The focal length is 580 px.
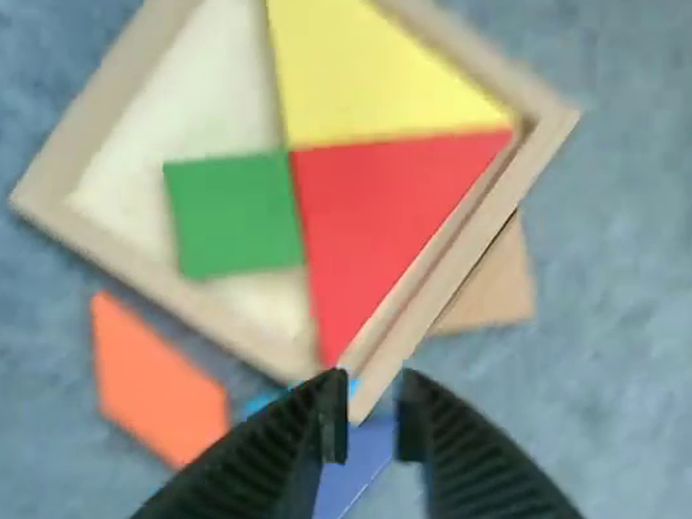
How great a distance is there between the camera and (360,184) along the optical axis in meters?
0.173

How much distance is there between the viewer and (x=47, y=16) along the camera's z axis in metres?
0.179

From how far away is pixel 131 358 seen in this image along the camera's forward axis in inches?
6.91

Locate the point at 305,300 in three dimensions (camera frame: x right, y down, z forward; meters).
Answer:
(-0.012, 0.013, 0.181)

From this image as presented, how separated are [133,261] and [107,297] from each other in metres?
0.015

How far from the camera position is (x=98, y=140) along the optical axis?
17.5cm

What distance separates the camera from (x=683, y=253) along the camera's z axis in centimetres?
18.3

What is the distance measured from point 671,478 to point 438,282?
0.104m

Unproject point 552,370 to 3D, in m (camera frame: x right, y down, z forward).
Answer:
(0.067, 0.036, 0.185)

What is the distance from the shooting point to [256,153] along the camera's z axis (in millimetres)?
172

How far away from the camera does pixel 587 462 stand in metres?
0.186

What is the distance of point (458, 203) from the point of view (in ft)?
0.570

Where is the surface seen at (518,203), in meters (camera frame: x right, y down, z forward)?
(0.055, -0.018, 0.183)

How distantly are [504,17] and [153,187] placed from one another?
0.388 feet

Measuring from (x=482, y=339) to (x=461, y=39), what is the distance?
0.299 feet

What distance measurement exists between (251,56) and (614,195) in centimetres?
12.0

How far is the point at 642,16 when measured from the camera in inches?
7.12
